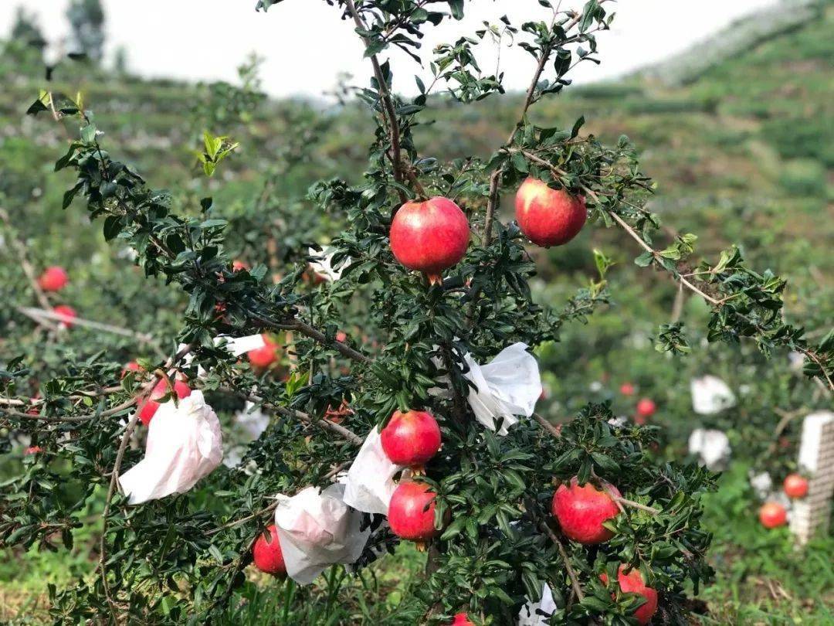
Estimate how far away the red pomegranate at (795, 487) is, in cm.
326.8
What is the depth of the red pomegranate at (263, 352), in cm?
269.1
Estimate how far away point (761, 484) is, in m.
3.584
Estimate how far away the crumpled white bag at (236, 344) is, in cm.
169.3
